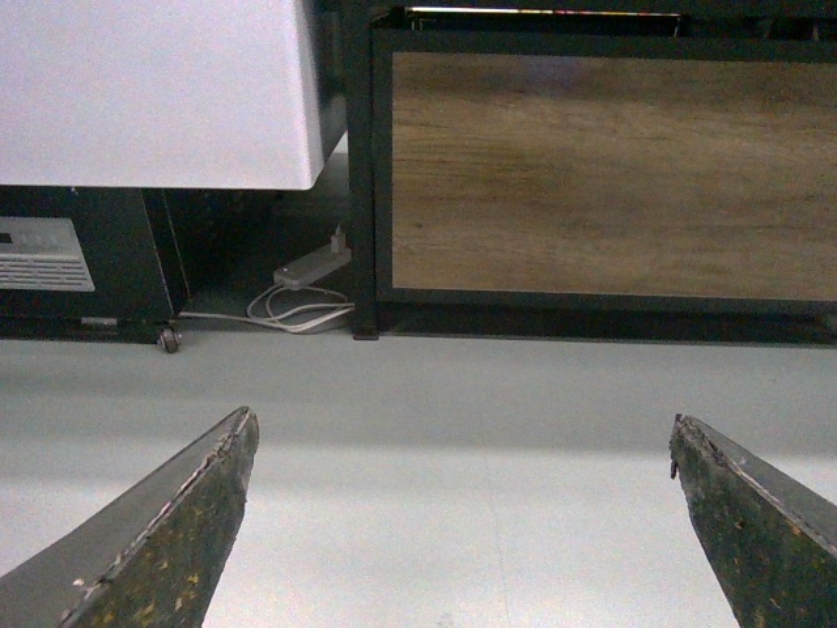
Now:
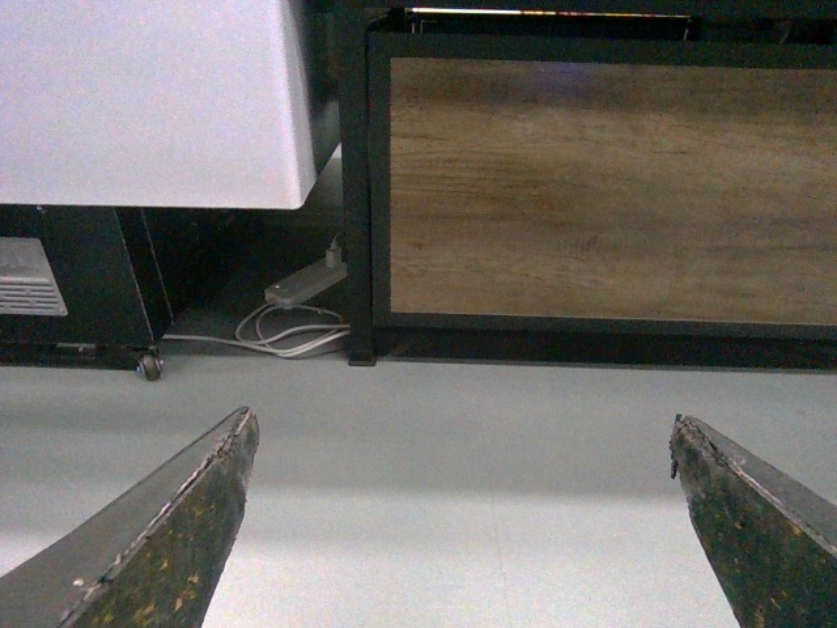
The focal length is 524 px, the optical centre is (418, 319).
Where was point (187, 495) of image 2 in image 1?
on the gripper
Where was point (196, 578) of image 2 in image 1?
on the gripper
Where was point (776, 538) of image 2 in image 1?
on the gripper
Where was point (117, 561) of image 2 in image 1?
on the gripper
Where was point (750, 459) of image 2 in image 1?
on the gripper
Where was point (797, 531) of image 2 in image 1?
on the gripper
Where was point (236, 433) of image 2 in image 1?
on the gripper
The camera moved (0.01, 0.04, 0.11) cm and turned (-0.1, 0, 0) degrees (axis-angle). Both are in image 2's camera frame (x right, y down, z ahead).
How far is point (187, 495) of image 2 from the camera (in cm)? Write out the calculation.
Same point in image 1: it moves with the camera, so can't triangulate
Depth by eye ~ 7.5 cm
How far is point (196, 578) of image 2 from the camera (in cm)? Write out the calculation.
Same point in image 1: it moves with the camera, so can't triangulate
Depth by eye ~ 7.8 cm
